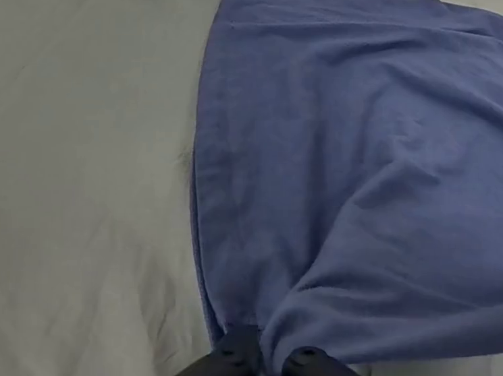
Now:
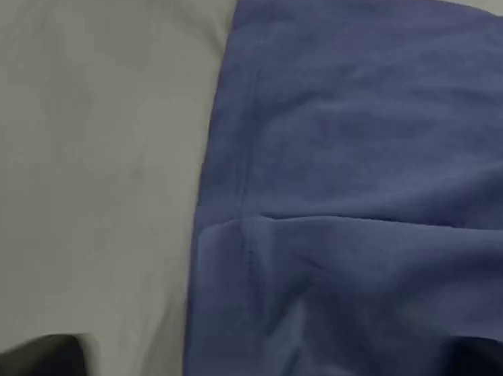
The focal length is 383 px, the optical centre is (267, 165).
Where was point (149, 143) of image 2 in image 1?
[195, 14]
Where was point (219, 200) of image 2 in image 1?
[224, 26]
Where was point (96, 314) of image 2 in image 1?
[173, 52]
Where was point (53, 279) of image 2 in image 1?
[153, 44]
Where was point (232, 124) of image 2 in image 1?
[230, 9]
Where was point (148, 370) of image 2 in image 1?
[194, 64]
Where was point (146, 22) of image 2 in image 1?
out of view
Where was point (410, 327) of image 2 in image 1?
[292, 56]
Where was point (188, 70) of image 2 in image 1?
out of view
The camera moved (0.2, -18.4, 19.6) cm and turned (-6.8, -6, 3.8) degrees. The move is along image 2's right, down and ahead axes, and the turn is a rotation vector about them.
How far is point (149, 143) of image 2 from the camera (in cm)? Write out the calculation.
In image 1: (195, 14)
Lens distortion: too large to triangulate
Depth ≈ 15.7 cm
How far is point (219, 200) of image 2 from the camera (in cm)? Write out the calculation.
In image 1: (224, 26)
Lens distortion: too large to triangulate
Depth ≈ 13.8 cm
